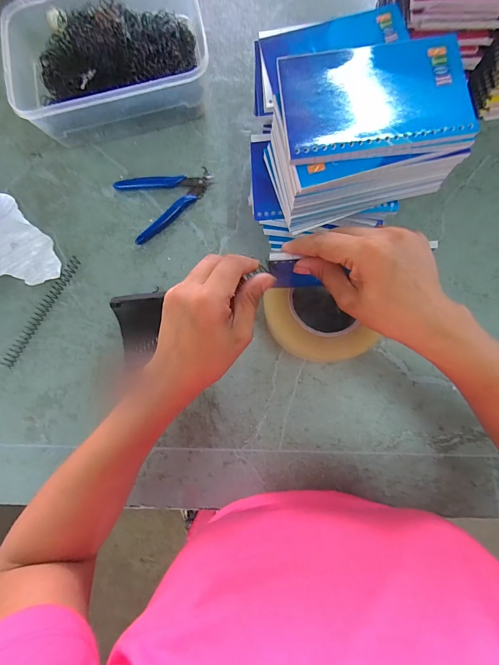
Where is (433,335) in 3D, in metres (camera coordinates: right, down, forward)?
(0.123, 0.002, 0.213)

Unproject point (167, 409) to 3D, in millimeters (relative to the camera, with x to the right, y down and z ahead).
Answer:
(-61, 57, 237)

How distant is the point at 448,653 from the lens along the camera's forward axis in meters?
0.149

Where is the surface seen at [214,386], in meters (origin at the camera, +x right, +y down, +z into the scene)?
(-0.041, 0.063, 0.370)

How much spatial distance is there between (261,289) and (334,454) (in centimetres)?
21.4

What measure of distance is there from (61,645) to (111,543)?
44.63 inches

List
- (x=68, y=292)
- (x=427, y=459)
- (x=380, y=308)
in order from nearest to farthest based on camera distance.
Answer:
(x=380, y=308) < (x=427, y=459) < (x=68, y=292)

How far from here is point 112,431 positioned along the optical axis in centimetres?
24.8

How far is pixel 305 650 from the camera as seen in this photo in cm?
15.4

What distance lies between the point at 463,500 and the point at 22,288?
1.852ft

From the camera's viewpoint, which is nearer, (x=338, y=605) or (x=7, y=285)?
(x=338, y=605)

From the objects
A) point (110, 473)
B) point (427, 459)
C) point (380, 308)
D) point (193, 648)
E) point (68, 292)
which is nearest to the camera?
point (193, 648)

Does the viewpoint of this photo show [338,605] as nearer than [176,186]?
Yes

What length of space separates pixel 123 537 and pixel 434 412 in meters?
1.212

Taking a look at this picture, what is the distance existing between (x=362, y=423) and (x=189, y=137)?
1.378ft

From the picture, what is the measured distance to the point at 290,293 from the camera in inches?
12.79

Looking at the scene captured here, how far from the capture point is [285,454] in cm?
35.5

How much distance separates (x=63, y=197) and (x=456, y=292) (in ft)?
1.664

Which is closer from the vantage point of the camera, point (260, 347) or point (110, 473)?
point (110, 473)

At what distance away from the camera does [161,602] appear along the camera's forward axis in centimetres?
18.9

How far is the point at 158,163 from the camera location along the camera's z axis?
0.420 m

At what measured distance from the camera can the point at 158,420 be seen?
0.242 meters

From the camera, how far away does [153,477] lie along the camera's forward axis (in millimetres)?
358
